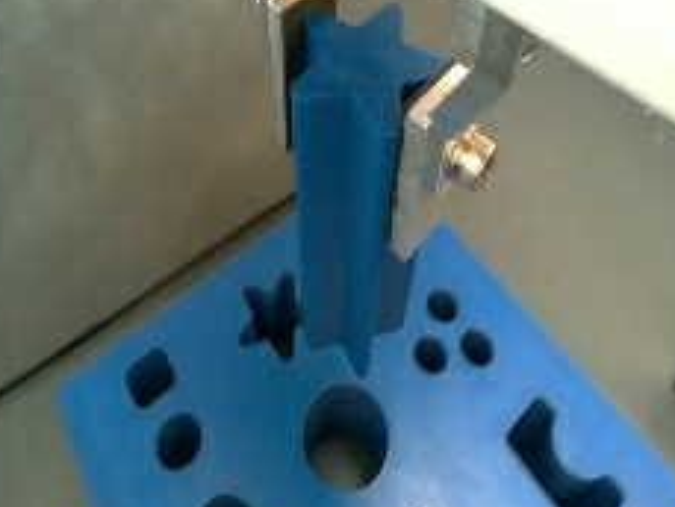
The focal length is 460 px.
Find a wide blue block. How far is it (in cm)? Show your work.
Location: (184, 437)
Edge pixels: (69, 430), (632, 430)
Size in the image = 632 − 69 = 563 px
Actual size ≈ 28.4 cm
Depth = focal length × actual size / size in the image = 460 × 28.4 / 563 = 23.2 cm
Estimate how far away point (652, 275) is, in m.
0.345
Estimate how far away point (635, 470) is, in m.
0.224
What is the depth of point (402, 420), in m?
0.234
